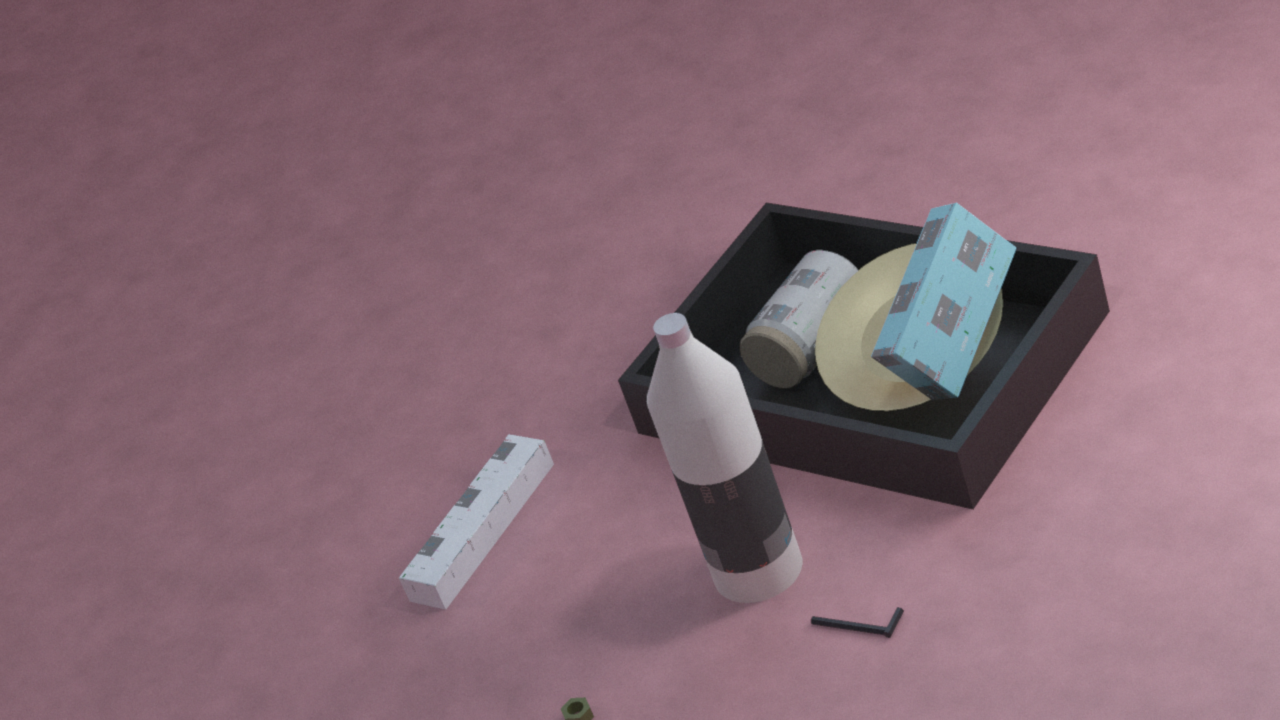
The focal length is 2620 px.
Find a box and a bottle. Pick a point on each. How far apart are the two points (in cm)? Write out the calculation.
Box: pixel (944, 302), depth: about 252.5 cm
Bottle: pixel (721, 467), depth: about 237.5 cm
Gap in the image plane: about 26.8 cm
Depth gap = 252.5 - 237.5 = 15.0 cm
Total distance = sqrt(gap in the image plane^2 + depth gap^2) = sqrt(26.8^2 + 15.0^2) = 30.7 cm
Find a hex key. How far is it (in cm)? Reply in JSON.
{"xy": [861, 626], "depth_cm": 240.4}
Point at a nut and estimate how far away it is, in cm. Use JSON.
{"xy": [576, 707], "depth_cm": 243.1}
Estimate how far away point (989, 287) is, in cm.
255.8
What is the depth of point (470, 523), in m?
2.633
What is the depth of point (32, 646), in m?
2.739
